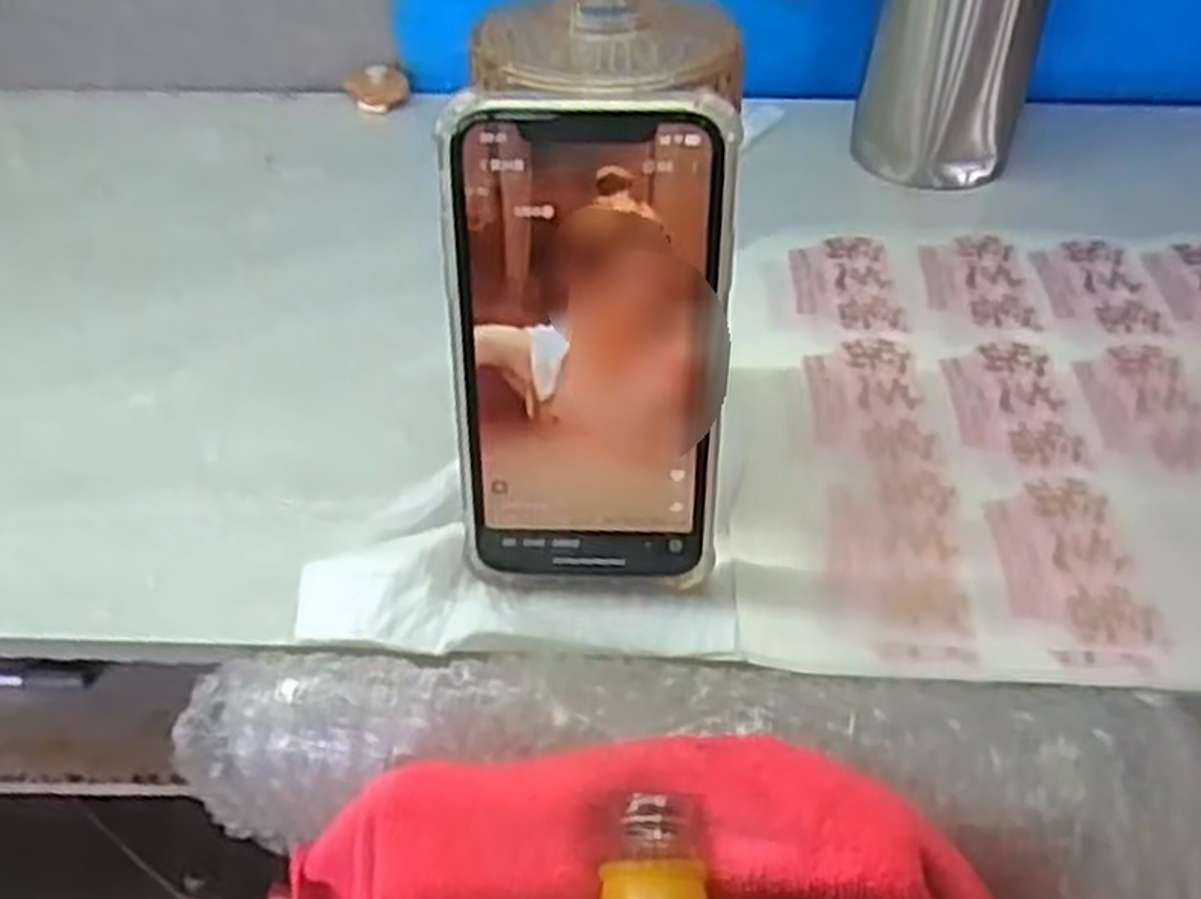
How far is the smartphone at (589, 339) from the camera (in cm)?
33.2
